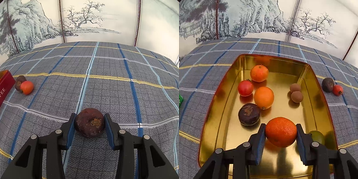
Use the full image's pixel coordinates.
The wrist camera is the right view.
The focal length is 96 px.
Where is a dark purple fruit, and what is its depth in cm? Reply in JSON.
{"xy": [249, 114], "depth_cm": 13.6}
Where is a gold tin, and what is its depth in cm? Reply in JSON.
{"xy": [319, 96], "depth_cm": 17.2}
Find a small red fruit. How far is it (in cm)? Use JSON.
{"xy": [338, 90], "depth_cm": 23.3}
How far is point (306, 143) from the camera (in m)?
0.076
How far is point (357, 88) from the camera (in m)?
0.329
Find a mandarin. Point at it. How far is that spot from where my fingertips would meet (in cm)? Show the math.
Where the fingertips would meet: at (281, 126), depth ≈ 13.1 cm
Mandarin: at (281, 132), depth ≈ 9.3 cm
Forward = object depth - fingertip depth = 9.3 - 13.1 = -3.8 cm
Right of the fingertips ≈ 0.0 cm
Down from the fingertips ≈ -0.5 cm
Straight-line distance = √(forward² + right² + down²) = √((-3.8)² + 0.0² + (-0.5)²) = 3.8 cm
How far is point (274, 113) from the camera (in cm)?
17.4
